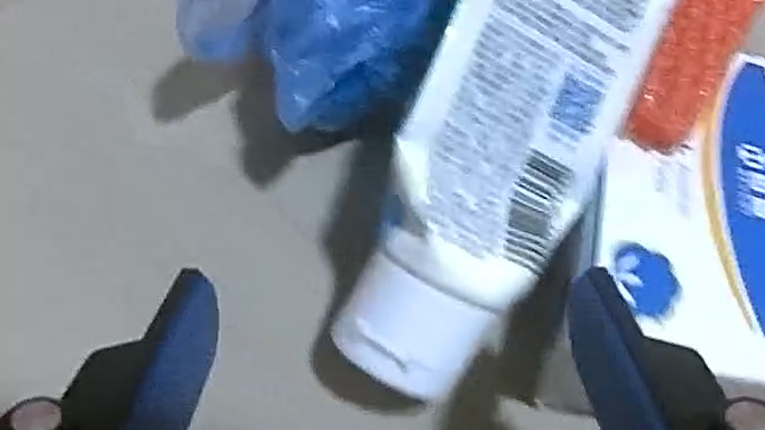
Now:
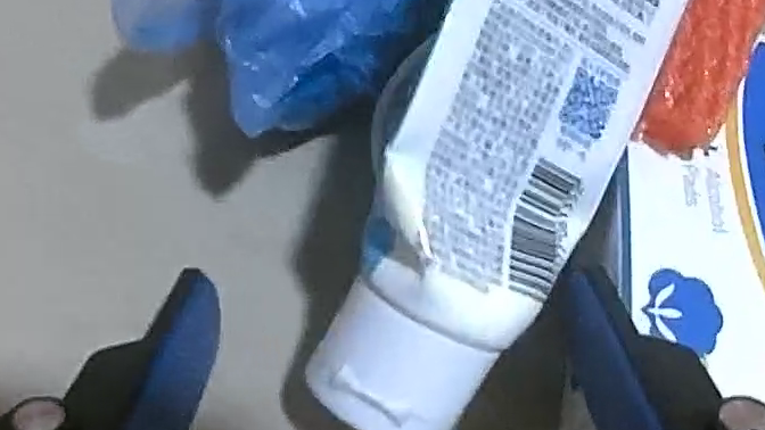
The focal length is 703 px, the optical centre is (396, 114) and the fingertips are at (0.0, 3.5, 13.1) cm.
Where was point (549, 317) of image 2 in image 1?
[543, 291]
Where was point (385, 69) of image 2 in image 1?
[408, 78]
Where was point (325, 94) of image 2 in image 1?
[357, 99]
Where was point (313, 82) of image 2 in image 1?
[347, 87]
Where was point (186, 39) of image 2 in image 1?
[238, 51]
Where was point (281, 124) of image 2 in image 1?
[318, 124]
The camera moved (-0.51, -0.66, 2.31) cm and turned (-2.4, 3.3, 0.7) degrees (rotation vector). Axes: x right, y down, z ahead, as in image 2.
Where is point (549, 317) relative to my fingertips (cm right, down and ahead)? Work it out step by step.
Same point in image 1: (543, 291)
Lens distortion: small
Corrected for the turn = (543, 291) rotated by (2.4, -3.3, -0.7) degrees = (502, 257)
Shift in y = 257 − 317 = -60 px
Pixels from centre = 257 − 114 = 143 px
Depth = (focal length × move down − pixels from centre × move ahead) / shift = (703 × (-0.66) − 143 × 2.31) / (-60) = (-463.98 − 330.33) / (-60) = -794.31 / (-60) = 13.2 cm
Right of the camera ≈ 3.0 cm
Down from the camera ≈ 4.0 cm
From the fingertips = (right, down, depth) − fingertips = (3.0, 4.0, 13.2) − (0.0, 3.5, 13.1) = (3.0, 0.5, 0.1) cm
Is that point where the fingertips would close? maybe
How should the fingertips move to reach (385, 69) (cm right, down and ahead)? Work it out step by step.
Same point in image 1: (408, 78)
Lens distortion: small
Corrected for the turn = (408, 78) rotated by (2.4, -3.3, -0.7) degrees = (367, 48)
Shift in y = 48 − 69 = -21 px
Pixels from centre = 48 − 114 = -66 px
Depth = (focal length × move down − pixels from centre × move ahead) / shift = (703 × (-0.66) − (-66) × 2.31) / (-21) = (-463.98 − (-152.46)) / (-21) = -311.52 / (-21) = 14.8 cm
Right of the camera = (x − centre x) × depth / focal length = (385 − 396) × 14.8 / 703 = -0.2 cm
Down from the camera = (y − centre y) × depth / focal length = (69 − 114) × 14.8 / 703 = -0.9 cm
From the fingertips = (right, down, depth) − fingertips = (-0.2, -0.9, 14.8) − (0.0, 3.5, 13.1) = (-0.2, -4.4, 1.7) cm
Is that point where the fingertips would close? no
